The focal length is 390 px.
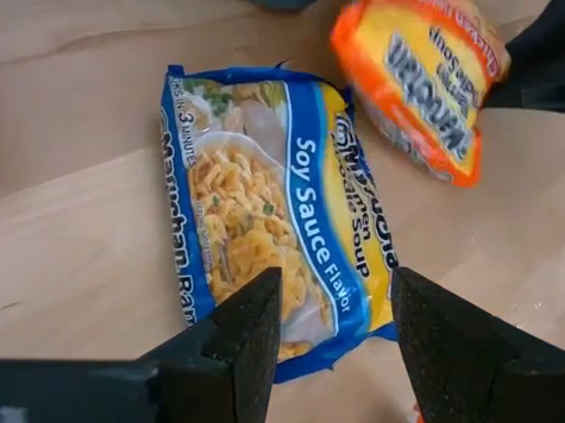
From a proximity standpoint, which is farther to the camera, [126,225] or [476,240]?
[476,240]

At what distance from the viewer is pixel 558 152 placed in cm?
32.8

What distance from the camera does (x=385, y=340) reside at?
0.22 m

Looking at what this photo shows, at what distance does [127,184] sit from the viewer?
17.0cm

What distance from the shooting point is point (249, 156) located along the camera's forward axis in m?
0.15

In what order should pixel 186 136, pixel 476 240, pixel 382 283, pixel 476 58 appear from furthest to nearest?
pixel 476 240, pixel 476 58, pixel 382 283, pixel 186 136

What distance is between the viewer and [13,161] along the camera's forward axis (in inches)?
6.03

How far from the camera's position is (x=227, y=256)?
0.489 ft

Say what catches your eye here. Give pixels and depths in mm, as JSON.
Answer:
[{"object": "blue soy-sauce packet", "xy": [271, 222], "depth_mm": 152}]

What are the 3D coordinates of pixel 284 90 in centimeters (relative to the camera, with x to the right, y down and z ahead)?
(0.1, -5.3, 16.8)

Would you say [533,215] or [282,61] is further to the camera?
[533,215]

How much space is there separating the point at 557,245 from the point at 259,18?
0.30 metres

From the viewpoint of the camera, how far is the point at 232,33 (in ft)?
0.66

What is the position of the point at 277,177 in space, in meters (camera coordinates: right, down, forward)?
(-0.002, -0.014, 0.156)

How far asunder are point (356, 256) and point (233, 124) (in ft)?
0.25

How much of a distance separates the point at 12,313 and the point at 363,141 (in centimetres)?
18.9

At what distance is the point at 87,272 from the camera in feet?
0.53

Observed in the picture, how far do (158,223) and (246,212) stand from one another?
1.90 inches
